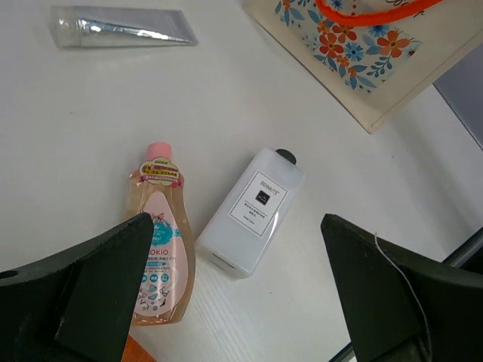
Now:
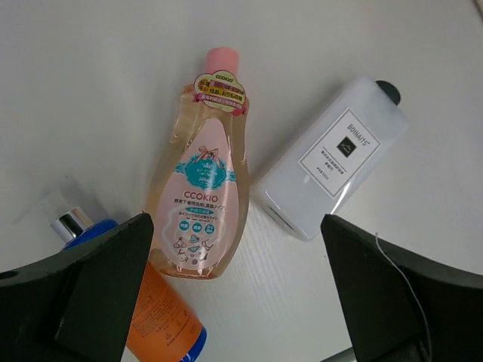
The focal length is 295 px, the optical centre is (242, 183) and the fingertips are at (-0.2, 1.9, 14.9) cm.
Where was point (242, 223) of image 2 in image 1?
[192, 271]
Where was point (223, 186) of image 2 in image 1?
[171, 241]
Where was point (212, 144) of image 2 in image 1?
[158, 210]
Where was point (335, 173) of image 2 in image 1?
[258, 218]
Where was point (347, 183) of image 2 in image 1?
[269, 224]
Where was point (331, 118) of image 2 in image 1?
[247, 178]
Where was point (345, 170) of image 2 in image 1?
[265, 215]
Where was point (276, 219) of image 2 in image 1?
[220, 264]
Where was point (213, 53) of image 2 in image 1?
[151, 147]
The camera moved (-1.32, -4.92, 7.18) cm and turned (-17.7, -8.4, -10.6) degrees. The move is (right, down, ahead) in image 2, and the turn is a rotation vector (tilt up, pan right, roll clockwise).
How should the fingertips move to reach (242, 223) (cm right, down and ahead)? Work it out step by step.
In image 1: (192, 271)
Lens distortion: small
Without the rotation = (192, 271) rotated by (17.7, 8.4, 10.6) degrees = (231, 171)
Parallax in y = 171 − 223 = -52 px
Pixels from centre = 171 − 183 = -12 px
Depth = (focal length × move down − pixels from centre × move ahead) ÷ parallax = (295 × (-4.92) − (-12) × 7.18) ÷ (-52) = (-1451.4 − (-86.16)) ÷ (-52) = -1365.24 ÷ (-52) = 26.3 cm
Right of the camera = (x − centre x) × depth ÷ focal length = (242 − 242) × 26.3 ÷ 295 = 0.0 cm
Down from the camera = (y − centre y) × depth ÷ focal length = (223 − 183) × 26.3 ÷ 295 = 3.6 cm
Offset = (right, down, depth) − fingertips = (0.0, 3.6, 26.3) − (-0.2, 1.9, 14.9) = (0.2, 1.7, 11.4) cm
Between the fingers? no
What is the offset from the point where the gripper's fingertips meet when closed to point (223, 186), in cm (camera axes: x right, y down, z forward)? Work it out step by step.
In image 1: (171, 241)
Lens distortion: small
Without the rotation = (171, 241) rotated by (17.7, 8.4, 10.6) degrees = (215, 139)
Parallax in y = 139 − 186 = -47 px
Pixels from centre = 139 − 183 = -44 px
Depth = (focal length × move down − pixels from centre × move ahead) ÷ parallax = (295 × (-4.92) − (-44) × 7.18) ÷ (-47) = (-1451.4 − (-315.92)) ÷ (-47) = -1135.48 ÷ (-47) = 24.2 cm
Right of the camera = (x − centre x) × depth ÷ focal length = (223 − 242) × 24.2 ÷ 295 = -1.6 cm
Down from the camera = (y − centre y) × depth ÷ focal length = (186 − 183) × 24.2 ÷ 295 = 0.2 cm
Offset = (right, down, depth) − fingertips = (-1.6, 0.2, 24.2) − (-0.2, 1.9, 14.9) = (-1.4, -1.7, 9.3) cm
Between the fingers? no
